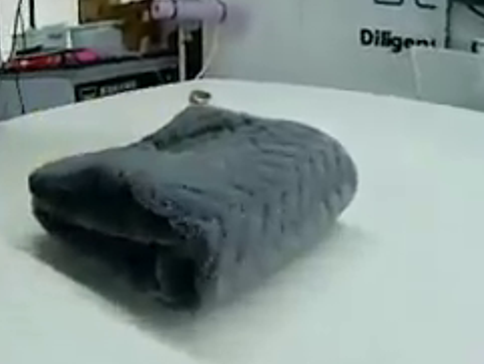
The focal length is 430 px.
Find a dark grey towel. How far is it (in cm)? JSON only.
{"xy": [201, 208], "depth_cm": 20.5}
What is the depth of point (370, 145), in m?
0.564
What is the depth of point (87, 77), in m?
2.314
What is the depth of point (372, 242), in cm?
30.5
